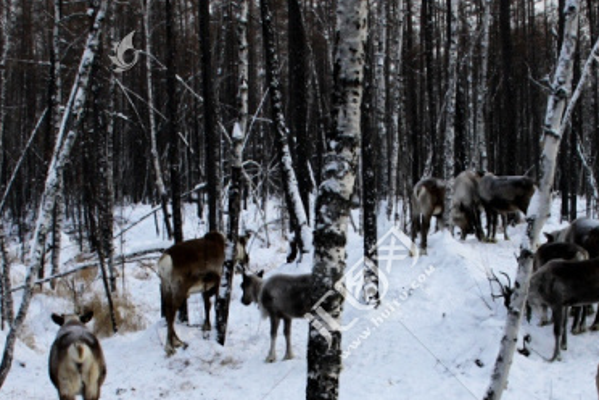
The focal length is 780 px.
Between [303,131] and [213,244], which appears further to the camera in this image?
[303,131]

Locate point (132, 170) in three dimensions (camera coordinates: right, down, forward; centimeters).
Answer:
(-752, -125, 3679)

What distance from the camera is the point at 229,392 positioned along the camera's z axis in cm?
1043

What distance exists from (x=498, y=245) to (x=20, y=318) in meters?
10.4

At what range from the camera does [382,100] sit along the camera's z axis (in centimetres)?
1996

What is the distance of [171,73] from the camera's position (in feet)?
52.1

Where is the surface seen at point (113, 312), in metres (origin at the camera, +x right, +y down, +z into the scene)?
(-3.23, 1.99, 13.82)

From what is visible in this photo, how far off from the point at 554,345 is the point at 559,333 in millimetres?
238

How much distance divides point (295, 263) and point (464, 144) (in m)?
6.81

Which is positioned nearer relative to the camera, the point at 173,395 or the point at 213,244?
the point at 173,395

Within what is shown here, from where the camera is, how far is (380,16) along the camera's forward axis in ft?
65.5

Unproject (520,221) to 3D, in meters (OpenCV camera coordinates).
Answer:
(5.60, 0.55, 19.32)

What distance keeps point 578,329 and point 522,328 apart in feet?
3.47

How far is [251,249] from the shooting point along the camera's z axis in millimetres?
20555

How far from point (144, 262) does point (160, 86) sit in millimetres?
12399

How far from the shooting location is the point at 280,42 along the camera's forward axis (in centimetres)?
3357

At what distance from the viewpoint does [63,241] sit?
1094 inches

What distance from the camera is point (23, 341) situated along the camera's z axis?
491 inches

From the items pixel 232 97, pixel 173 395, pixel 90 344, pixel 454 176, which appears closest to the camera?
pixel 90 344

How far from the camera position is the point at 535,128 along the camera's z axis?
35527 millimetres

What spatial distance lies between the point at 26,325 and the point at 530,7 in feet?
72.0

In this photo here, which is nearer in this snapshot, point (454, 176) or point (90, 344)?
point (90, 344)

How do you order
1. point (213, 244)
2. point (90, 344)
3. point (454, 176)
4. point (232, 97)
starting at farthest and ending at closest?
1. point (232, 97)
2. point (454, 176)
3. point (213, 244)
4. point (90, 344)
